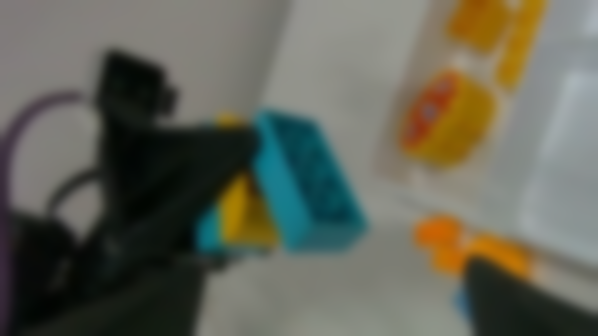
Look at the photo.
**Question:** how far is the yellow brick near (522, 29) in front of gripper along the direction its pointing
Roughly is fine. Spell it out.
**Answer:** one hundred seventy millimetres

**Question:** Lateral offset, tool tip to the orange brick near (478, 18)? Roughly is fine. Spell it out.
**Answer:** right: ninety-one millimetres

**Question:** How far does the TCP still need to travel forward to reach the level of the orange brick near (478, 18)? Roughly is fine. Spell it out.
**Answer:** two hundred four millimetres

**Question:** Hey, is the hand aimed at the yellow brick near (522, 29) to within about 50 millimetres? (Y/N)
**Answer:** N

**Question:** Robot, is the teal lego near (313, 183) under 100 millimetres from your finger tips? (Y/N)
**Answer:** Y

